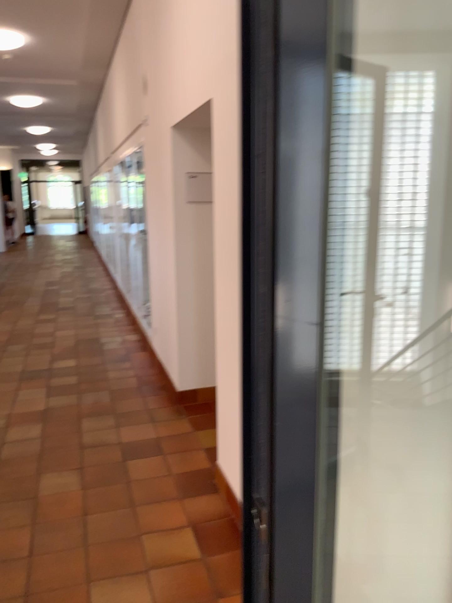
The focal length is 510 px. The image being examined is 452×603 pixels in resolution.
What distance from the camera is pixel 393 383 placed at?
1197mm

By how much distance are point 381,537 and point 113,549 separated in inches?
58.7

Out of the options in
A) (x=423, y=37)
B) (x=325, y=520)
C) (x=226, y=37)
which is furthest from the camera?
(x=226, y=37)

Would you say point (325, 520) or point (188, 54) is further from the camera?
point (188, 54)

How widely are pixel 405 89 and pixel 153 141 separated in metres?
2.97

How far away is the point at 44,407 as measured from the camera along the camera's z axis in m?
3.94

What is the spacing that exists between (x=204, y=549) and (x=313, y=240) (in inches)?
84.2

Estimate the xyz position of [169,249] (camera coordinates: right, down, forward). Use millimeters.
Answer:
(-414, -337, 3766)

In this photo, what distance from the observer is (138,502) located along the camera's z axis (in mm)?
2730

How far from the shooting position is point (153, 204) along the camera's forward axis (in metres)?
3.97

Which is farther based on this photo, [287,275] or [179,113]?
[179,113]

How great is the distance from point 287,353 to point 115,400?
360 cm

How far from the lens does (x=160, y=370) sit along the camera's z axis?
4660mm

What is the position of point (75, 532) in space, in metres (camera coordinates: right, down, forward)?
(-0.74, 1.17, 2.48)

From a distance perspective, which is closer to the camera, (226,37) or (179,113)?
(226,37)

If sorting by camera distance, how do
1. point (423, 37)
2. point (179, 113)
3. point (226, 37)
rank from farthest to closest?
point (179, 113), point (226, 37), point (423, 37)

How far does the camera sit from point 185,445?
3324mm

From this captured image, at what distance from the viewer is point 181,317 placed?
384 cm

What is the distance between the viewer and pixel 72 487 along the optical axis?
2.88 m

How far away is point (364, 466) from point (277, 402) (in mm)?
868

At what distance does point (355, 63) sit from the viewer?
44.0 inches

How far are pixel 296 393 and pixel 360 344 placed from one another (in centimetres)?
57

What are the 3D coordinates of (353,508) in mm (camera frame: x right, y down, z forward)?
(368, 614, 1450)
